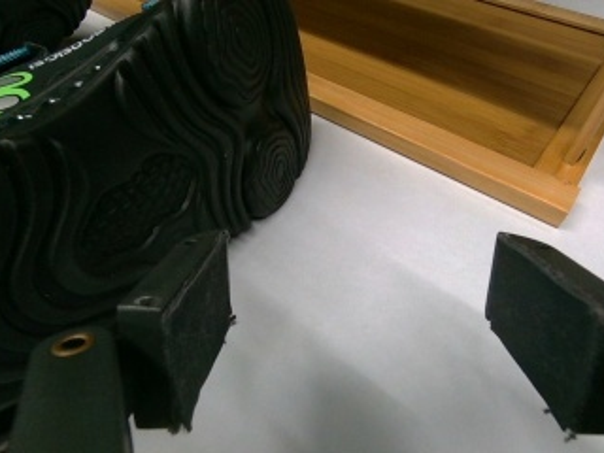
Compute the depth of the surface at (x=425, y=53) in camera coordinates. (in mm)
Close to 263 millimeters.
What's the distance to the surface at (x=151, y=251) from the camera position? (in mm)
It's 127 millimeters away.
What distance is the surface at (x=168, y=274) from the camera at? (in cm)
Approximately 7.7 centimeters.
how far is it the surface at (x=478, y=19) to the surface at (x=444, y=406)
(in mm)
Around 286 millimeters.
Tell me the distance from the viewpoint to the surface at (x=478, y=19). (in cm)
I'd say 29.9 centimeters.
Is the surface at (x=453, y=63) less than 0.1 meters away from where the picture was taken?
nope
